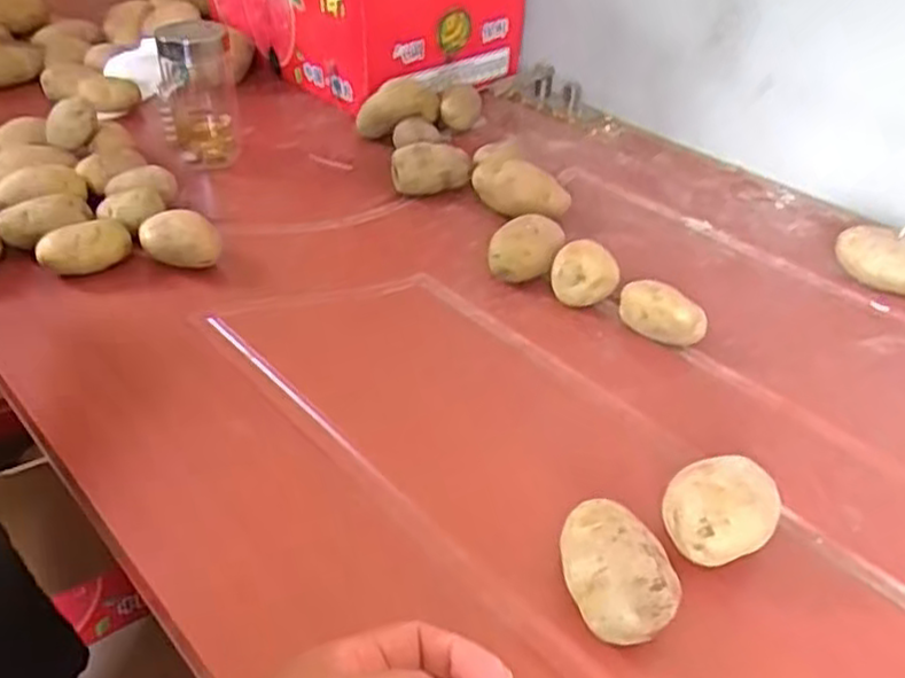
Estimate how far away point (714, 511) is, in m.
0.465
